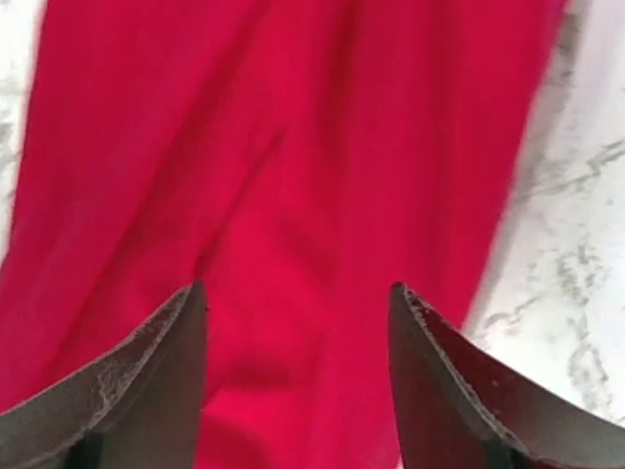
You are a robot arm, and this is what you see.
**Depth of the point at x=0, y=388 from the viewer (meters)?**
Approximately 0.299 meters

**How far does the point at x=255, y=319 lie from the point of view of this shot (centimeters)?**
Approximately 26.7 centimeters

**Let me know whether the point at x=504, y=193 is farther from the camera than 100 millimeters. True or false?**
True

